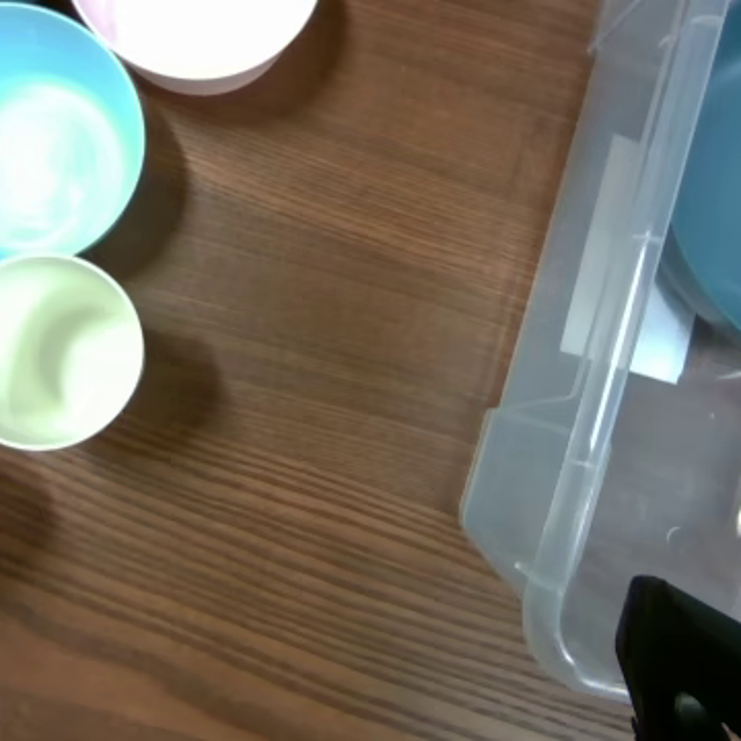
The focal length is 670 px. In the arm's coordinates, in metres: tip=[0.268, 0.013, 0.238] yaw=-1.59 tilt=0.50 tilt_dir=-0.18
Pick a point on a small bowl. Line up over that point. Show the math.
Small bowl: at (7, 132)
Spot straight below the gripper: (260, 453)
Error right in the picture ≈ -0.130 m
Error up in the picture ≈ 0.162 m
Picture right, in the arm's axes = (cos(yaw), sin(yaw)) = (cos(-1.59), sin(-1.59)) = (-0.019, -1.000)
Picture up, in the arm's axes = (-sin(yaw), cos(yaw)) = (1.000, -0.019)
Move = error right × picture right + error up × picture up = -0.130 × (-0.019, -1.000) + 0.162 × (1.000, -0.019) = (0.164, 0.127) m
Target = tip + move = (0.268, 0.013) + (0.164, 0.127) = (0.432, 0.140) m
Length of the move = √(0.164² + 0.127²) = 0.207 m
Lined up before moving (within 0.02 m)? 0.207 ≥ 0.02, so no
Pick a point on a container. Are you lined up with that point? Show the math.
Container: at (725, 472)
Spot straight below the gripper: (260, 453)
Error right in the picture ≈ 0.257 m
Error up in the picture ≈ -0.011 m
Picture right, in the arm's axes = (cos(yaw), sin(yaw)) = (cos(-1.59), sin(-1.59)) = (-0.019, -1.000)
Picture up, in the arm's axes = (-sin(yaw), cos(yaw)) = (1.000, -0.019)
Move = error right × picture right + error up × picture up = 0.257 × (-0.019, -1.000) + (-0.011) × (1.000, -0.019) = (-0.016, -0.257) m
Target = tip + move = (0.268, 0.013) + (-0.016, -0.257) = (0.252, -0.244) m
Length of the move = √((-0.016)² + (-0.257)²) = 0.257 m
Lined up (within 0.02 m)? 0.257 ≥ 0.02, so no
